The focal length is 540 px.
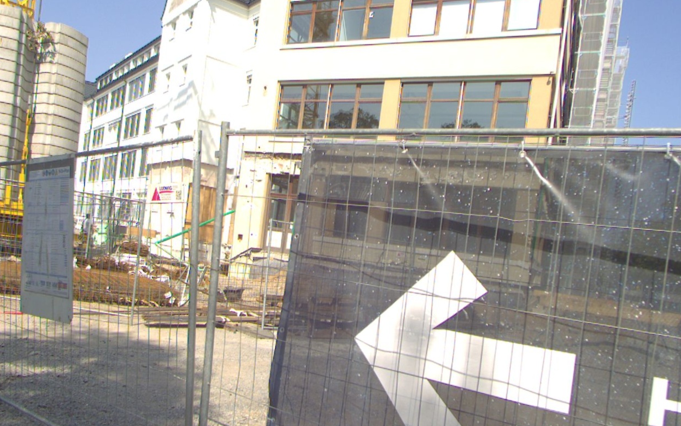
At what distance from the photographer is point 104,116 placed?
6494 centimetres

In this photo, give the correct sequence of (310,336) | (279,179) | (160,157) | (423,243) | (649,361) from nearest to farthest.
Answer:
(649,361)
(423,243)
(310,336)
(279,179)
(160,157)

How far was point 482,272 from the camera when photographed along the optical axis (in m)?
2.21

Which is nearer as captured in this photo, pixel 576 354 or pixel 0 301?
pixel 576 354

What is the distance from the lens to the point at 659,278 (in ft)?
6.45

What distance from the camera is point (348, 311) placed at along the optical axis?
2358mm

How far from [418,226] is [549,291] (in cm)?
56

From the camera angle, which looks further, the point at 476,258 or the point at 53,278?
the point at 53,278

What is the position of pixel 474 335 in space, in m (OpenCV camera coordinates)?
(0.53, 0.47, 2.17)

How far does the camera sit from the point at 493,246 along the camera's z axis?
7.21 feet

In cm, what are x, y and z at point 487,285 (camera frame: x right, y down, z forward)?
(58, 28, 217)

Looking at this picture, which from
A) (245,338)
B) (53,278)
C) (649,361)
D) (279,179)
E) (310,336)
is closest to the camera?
(649,361)

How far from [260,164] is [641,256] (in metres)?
24.2

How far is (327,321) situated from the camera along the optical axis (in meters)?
10.9

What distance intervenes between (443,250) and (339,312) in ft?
1.69

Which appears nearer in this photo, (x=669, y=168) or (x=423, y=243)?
(x=669, y=168)

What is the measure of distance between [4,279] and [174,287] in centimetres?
367

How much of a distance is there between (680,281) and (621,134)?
0.55 meters

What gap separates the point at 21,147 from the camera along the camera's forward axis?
14908 mm

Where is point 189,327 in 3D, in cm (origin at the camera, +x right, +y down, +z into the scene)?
(-260, 189, 900)

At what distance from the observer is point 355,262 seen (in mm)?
2392

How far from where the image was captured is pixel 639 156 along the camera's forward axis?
6.70 feet

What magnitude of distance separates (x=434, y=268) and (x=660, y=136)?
897 mm
